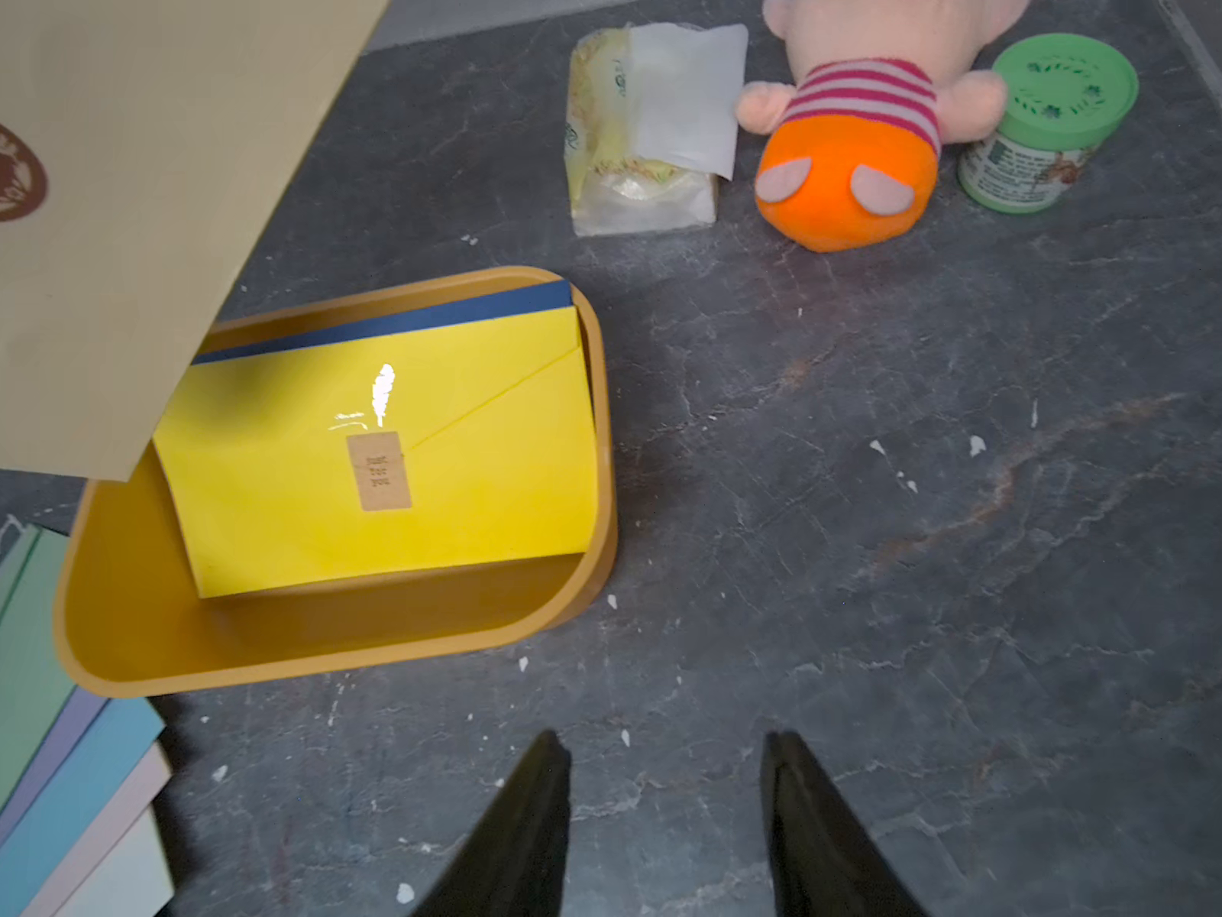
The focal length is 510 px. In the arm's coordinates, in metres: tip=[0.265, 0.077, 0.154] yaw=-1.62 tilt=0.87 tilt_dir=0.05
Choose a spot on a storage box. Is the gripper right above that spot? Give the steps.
Storage box: at (147, 638)
Going straight down, the gripper lands at: (714, 718)
Gap right in the image ≈ -0.258 m
Gap up in the image ≈ 0.029 m
Image right, in the arm's axes = (cos(yaw), sin(yaw)) = (cos(-1.62), sin(-1.62)) = (-0.049, -0.999)
Image up, in the arm's axes = (-sin(yaw), cos(yaw)) = (0.999, -0.049)
Move = gap right * image right + gap up * image up = -0.258 * (-0.049, -0.999) + 0.029 * (0.999, -0.049) = (0.042, 0.256) m
Goal = tip + move = (0.265, 0.077) + (0.042, 0.256) = (0.307, 0.333) m
Distance to move = sqrt(0.042^2 + 0.256^2) = 0.259 m
Lined up (within 0.02 m)? 0.259 >= 0.02, so no
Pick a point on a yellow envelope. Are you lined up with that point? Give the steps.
Yellow envelope: at (310, 498)
Going straight down, the gripper lands at: (714, 718)
Gap right in the image ≈ -0.191 m
Gap up in the image ≈ 0.089 m
Image right, in the arm's axes = (cos(yaw), sin(yaw)) = (cos(-1.62), sin(-1.62)) = (-0.049, -0.999)
Image up, in the arm's axes = (-sin(yaw), cos(yaw)) = (0.999, -0.049)
Move = gap right * image right + gap up * image up = -0.191 * (-0.049, -0.999) + 0.089 * (0.999, -0.049) = (0.098, 0.186) m
Goal = tip + move = (0.265, 0.077) + (0.098, 0.186) = (0.363, 0.263) m
Distance to move = sqrt(0.098^2 + 0.186^2) = 0.210 m
Lined up (within 0.02 m)? 0.210 >= 0.02, so no
